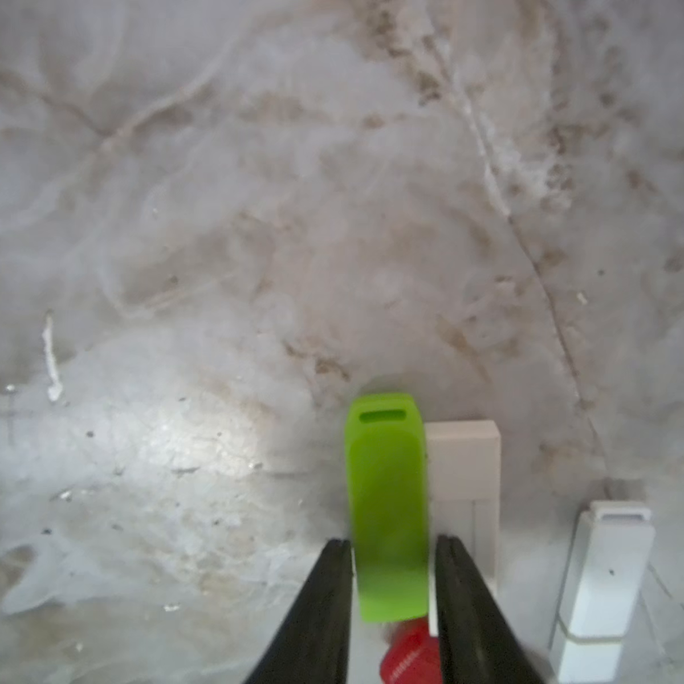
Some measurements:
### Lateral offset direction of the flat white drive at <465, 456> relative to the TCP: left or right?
That's right.

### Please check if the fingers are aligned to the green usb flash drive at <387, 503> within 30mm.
yes

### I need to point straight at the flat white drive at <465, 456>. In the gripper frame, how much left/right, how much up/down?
The gripper should go 0.6in to the right and 0.9in up.

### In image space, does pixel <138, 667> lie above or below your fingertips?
In the photo, pixel <138, 667> is below the fingertips.

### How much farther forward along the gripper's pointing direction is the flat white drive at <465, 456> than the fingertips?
0.3in or so.

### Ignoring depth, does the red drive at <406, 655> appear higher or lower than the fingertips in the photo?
In the photo, the red drive at <406, 655> appears lower than the fingertips.

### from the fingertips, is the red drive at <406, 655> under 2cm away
no

